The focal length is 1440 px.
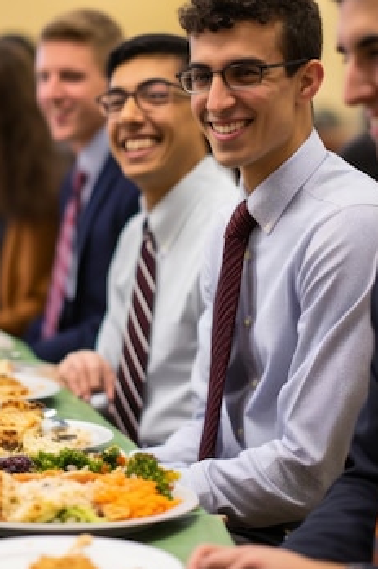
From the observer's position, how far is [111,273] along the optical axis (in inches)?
146

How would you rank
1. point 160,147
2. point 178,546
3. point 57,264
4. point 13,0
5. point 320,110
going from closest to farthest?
point 178,546, point 160,147, point 57,264, point 320,110, point 13,0

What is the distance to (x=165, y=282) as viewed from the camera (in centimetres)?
324

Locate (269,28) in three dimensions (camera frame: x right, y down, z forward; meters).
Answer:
(0.14, -0.45, 2.56)

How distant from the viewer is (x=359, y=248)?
7.87 ft

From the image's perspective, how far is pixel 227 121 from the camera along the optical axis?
2.58 m

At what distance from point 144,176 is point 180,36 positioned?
1.23ft

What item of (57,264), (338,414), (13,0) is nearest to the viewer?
(338,414)

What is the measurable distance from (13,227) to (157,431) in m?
2.05

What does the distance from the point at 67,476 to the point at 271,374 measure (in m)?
0.64

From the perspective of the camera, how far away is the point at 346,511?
6.20 ft

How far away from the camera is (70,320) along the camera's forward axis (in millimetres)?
4253

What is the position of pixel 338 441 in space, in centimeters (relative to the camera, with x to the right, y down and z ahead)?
(24, 25, 233)

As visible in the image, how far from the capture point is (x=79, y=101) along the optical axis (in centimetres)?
438

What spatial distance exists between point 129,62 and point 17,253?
5.72ft

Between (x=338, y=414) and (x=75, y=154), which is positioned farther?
(x=75, y=154)

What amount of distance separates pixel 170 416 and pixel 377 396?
1.26 m

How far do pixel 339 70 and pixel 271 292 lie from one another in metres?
9.78

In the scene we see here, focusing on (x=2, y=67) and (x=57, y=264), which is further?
(x=2, y=67)

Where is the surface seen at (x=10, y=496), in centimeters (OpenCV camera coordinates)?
(-22, 26, 179)

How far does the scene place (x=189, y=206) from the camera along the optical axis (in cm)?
331

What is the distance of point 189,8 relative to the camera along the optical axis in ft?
8.53

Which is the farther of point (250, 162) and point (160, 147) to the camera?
point (160, 147)
